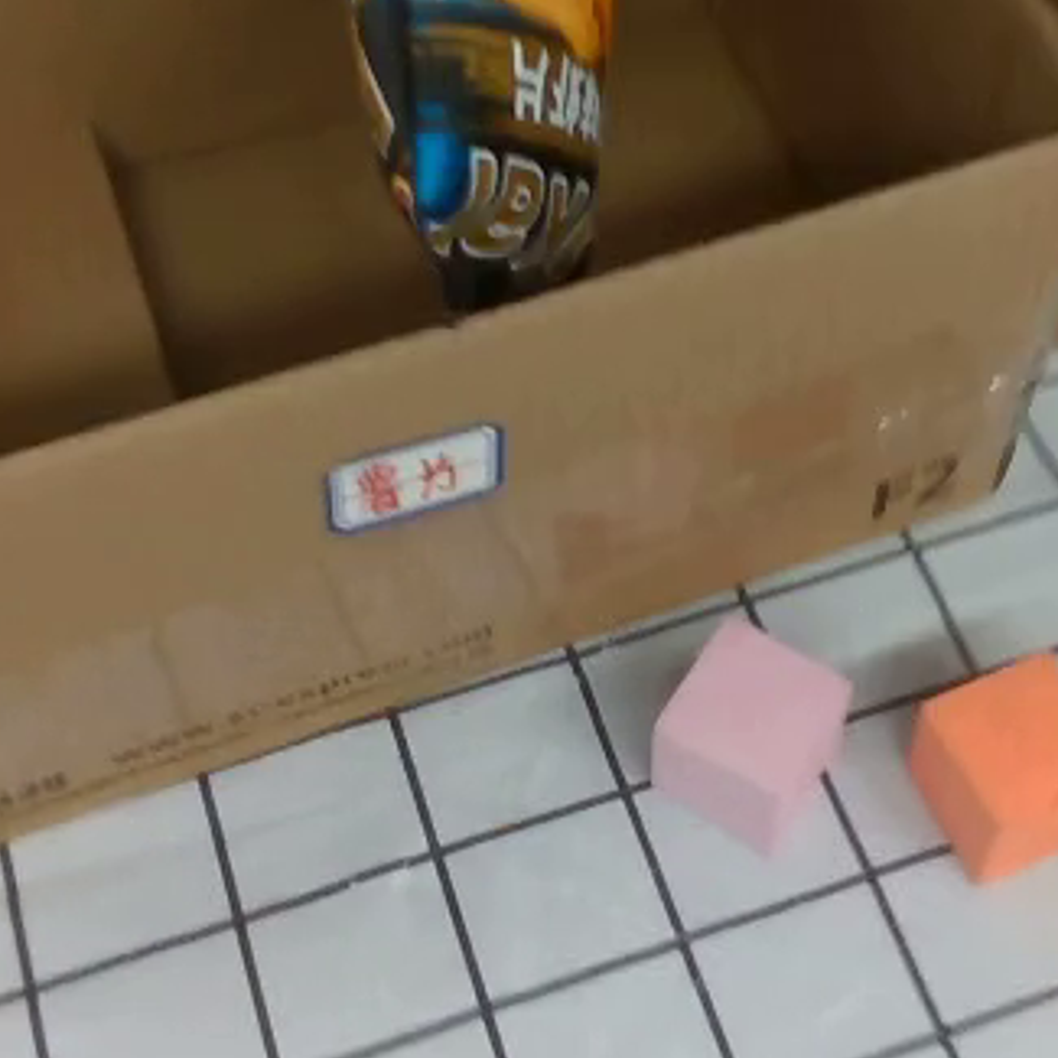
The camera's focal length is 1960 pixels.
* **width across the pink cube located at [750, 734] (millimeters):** 39
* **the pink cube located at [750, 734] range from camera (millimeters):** 465
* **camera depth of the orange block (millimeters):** 463
